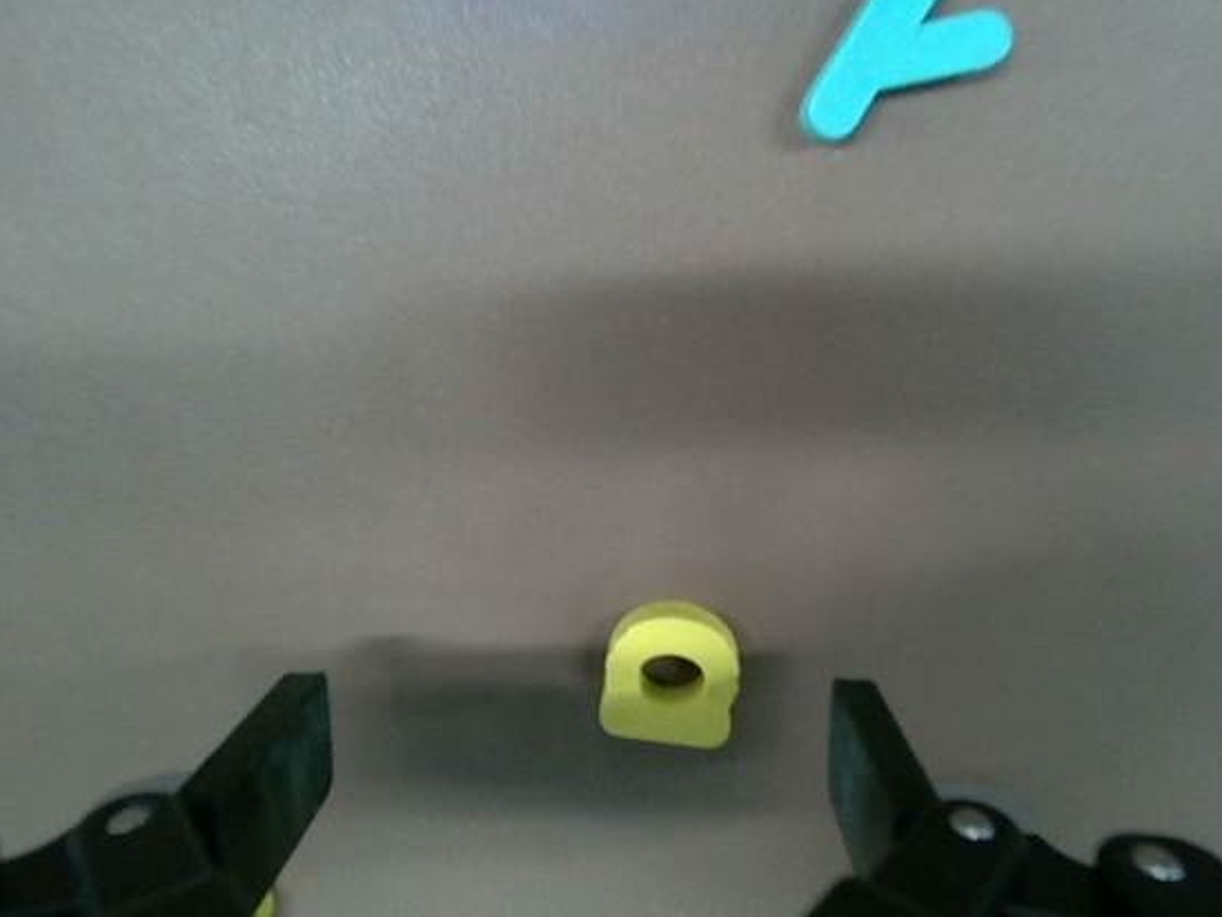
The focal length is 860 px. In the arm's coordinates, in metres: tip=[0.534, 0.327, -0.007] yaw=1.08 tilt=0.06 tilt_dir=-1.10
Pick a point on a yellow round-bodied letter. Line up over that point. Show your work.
Yellow round-bodied letter: at (668, 675)
Going straight down, the gripper lands at: (587, 698)
Error right in the picture ≈ 0.016 m
Error up in the picture ≈ 0.005 m
Picture right, in the arm's axes = (cos(yaw), sin(yaw)) = (cos(1.08), sin(1.08)) = (0.471, 0.882)
Picture up, in the arm's axes = (-sin(yaw), cos(yaw)) = (-0.882, 0.471)
Move = error right × picture right + error up × picture up = 0.016 × (0.471, 0.882) + 0.005 × (-0.882, 0.471) = (0.003, 0.016) m
Goal = tip + move = (0.534, 0.327) + (0.003, 0.016) = (0.537, 0.343) m
Length of the move = √(0.003² + 0.016²) = 0.016 m
Lined up before the move (within 0.02 m)? 0.016 < 0.02, so yes
